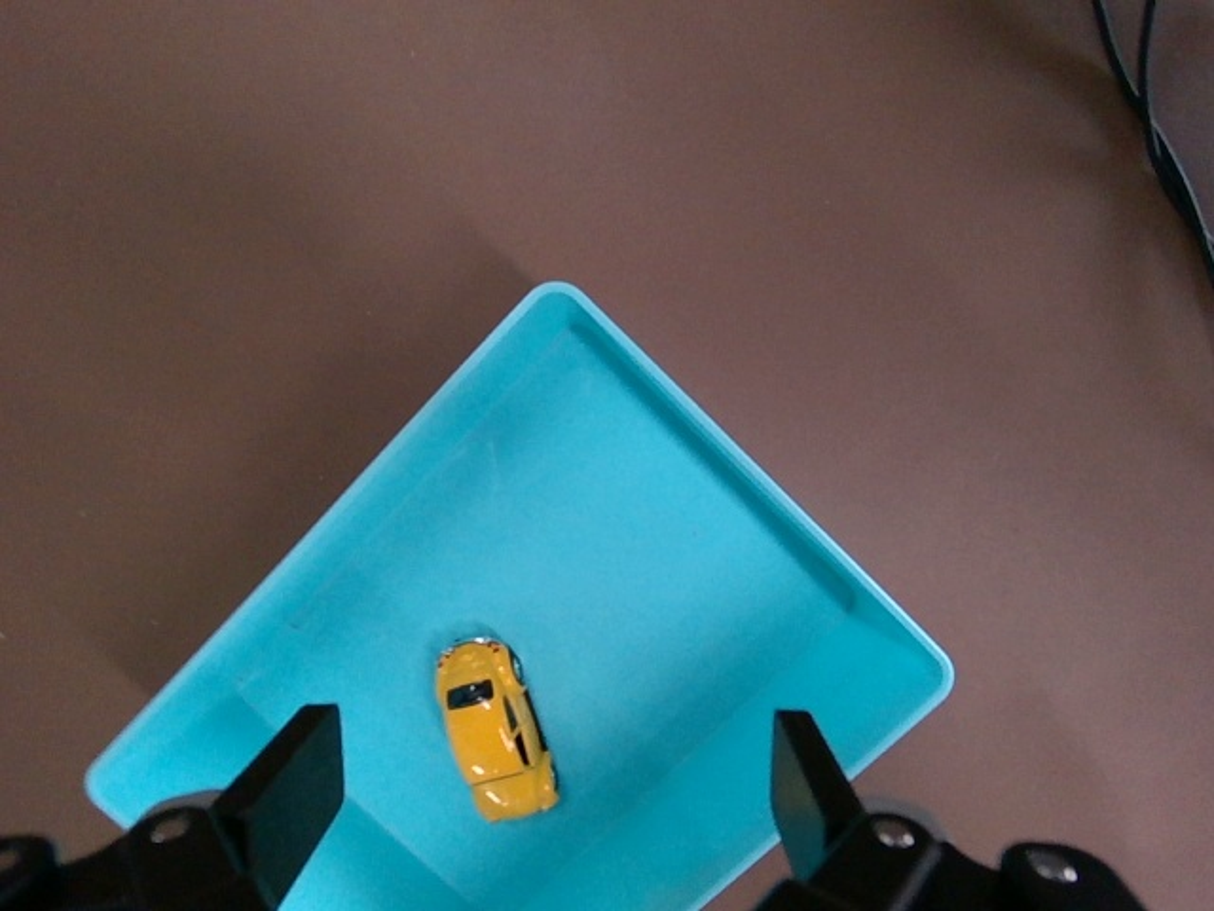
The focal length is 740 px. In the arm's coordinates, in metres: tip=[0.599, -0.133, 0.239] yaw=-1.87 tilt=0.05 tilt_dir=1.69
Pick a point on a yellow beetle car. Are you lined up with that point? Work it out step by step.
Yellow beetle car: pixel (499, 748)
Spot straight below the gripper: (607, 506)
Offset right in the picture ~ -0.058 m
Offset up in the picture ~ -0.126 m
Picture right, in the arm's axes = (cos(yaw), sin(yaw)) = (cos(-1.87), sin(-1.87)) = (-0.295, -0.956)
Picture up, in the arm's axes = (-sin(yaw), cos(yaw)) = (0.956, -0.295)
Move = offset right * picture right + offset up * picture up = -0.058 * (-0.295, -0.956) + (-0.126) * (0.956, -0.295) = (-0.103, 0.093) m
Target = tip + move = (0.599, -0.133) + (-0.103, 0.093) = (0.496, -0.040) m
Distance to move = sqrt((-0.103)**2 + 0.093**2) = 0.139 m
Lined up (within 0.02 m)? 0.139 >= 0.02, so no
